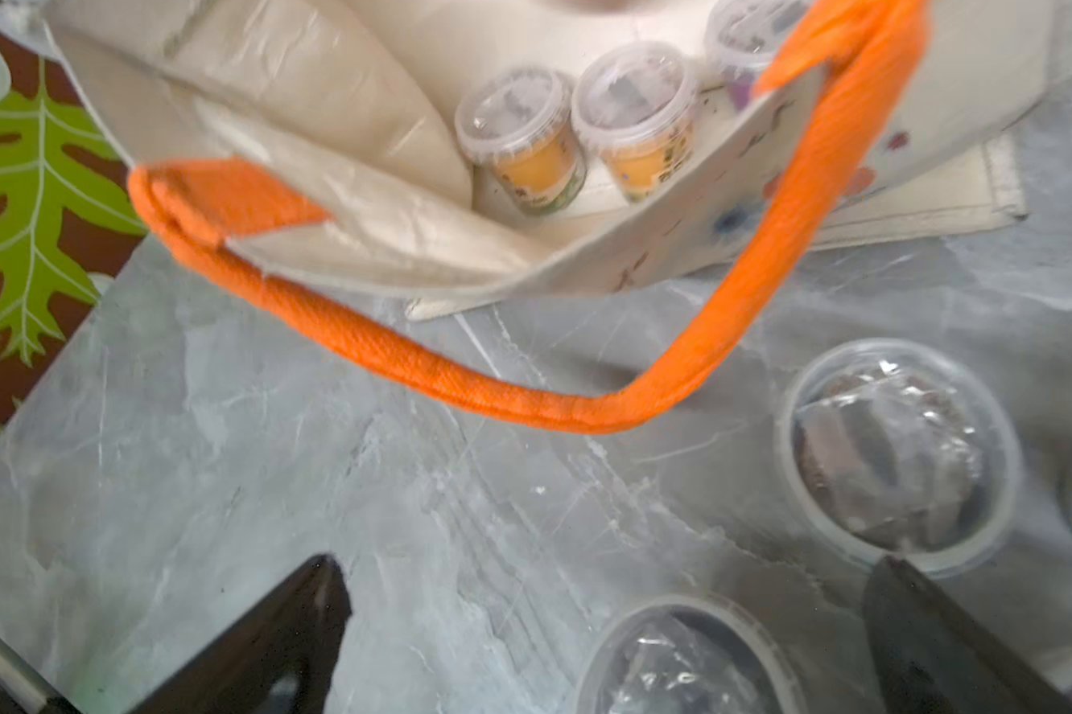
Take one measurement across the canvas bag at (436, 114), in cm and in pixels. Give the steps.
Actual size ≈ 28.4 cm
Opposite edges: (94, 114), (1020, 114)
Size in pixels = 1020 - 94 = 926 px
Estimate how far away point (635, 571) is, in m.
0.236
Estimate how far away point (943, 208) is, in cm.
26.6
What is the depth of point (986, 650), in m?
0.070
